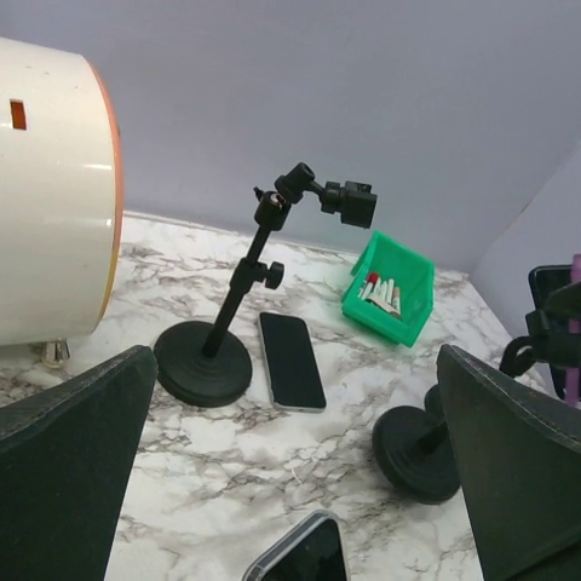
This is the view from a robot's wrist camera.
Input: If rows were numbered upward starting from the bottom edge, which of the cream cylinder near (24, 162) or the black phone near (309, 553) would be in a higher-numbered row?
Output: The cream cylinder.
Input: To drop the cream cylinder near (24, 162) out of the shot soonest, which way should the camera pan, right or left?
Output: Right.
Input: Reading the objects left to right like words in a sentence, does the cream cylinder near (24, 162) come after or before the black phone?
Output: Before.
